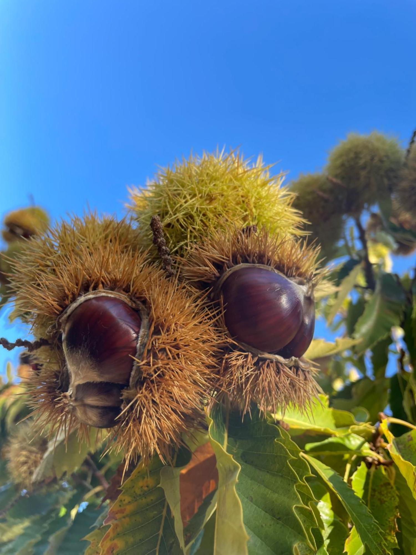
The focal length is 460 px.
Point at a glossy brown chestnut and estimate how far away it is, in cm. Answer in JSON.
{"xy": [267, 310], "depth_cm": 14.2}
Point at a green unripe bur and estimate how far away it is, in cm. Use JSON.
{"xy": [213, 199], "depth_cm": 17.2}
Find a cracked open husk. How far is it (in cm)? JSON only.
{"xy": [162, 350], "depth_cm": 13.4}
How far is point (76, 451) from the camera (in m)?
0.20
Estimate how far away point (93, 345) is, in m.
0.13
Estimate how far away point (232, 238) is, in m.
0.15
